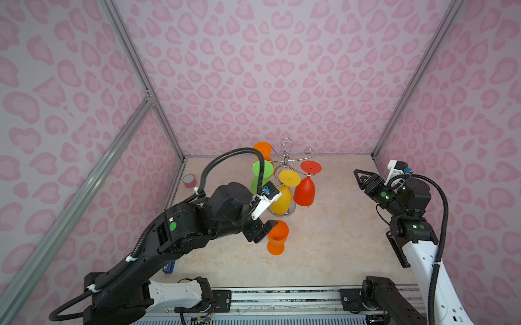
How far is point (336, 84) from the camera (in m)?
0.943
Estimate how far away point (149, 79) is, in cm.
90.4
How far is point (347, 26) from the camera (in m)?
0.773
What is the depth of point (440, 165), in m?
0.823
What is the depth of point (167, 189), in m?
1.132
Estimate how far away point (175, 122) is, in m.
1.081
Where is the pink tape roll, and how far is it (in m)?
(189, 181), 1.043 m
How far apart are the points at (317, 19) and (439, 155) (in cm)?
71.9
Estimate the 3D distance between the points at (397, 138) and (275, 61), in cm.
74.3
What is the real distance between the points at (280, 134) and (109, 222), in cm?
86.7
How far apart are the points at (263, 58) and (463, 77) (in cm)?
73.7
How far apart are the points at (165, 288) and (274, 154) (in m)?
0.545
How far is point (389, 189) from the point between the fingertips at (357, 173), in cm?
12.4
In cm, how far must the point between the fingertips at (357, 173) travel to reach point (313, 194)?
17.9
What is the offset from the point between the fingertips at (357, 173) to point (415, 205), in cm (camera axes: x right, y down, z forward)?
5.8, 8.2, -20.1
